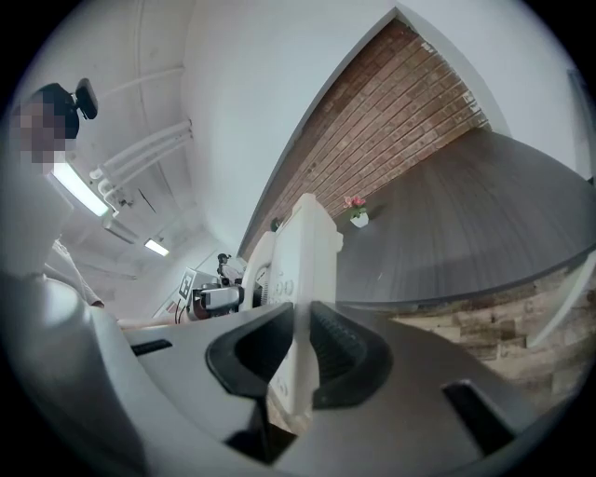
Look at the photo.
* **point (x=268, y=218) → the telephone near (x=301, y=307) length:** 189.9 cm
* **direct distance point (x=182, y=178)–point (x=351, y=285):** 327.6 cm
* **depth reading for the telephone near (x=301, y=307):** 11.0 cm
* **point (x=250, y=298) distance to camera:** 18.3 cm
